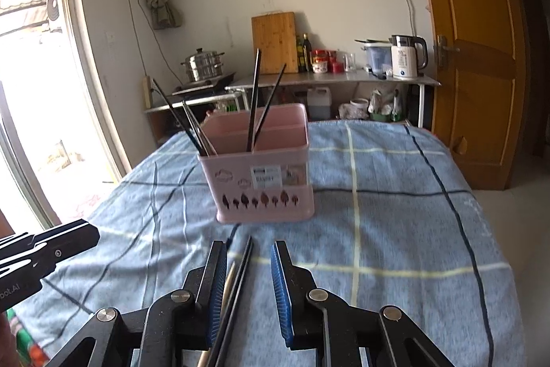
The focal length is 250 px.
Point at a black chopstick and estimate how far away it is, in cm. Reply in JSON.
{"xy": [249, 145], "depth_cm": 31.0}
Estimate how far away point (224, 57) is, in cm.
166.3
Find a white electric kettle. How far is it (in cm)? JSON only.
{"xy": [406, 66], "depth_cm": 91.9}
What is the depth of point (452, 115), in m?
1.009
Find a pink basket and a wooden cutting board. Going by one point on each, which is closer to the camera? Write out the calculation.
Pink basket: pixel (264, 185), depth ≈ 32.4 cm
Wooden cutting board: pixel (273, 30), depth ≈ 140.2 cm
Depths: 32.4 < 140.2
Answer: pink basket
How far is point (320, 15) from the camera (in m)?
1.276
